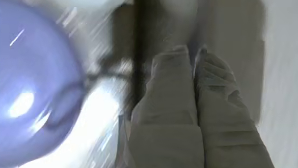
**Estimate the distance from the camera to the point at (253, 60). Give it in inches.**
9.1 in

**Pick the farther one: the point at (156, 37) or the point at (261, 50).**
The point at (156, 37)

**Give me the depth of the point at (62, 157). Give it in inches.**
16.4 in

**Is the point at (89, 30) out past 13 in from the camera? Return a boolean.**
True

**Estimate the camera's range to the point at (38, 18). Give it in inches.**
15.0 in

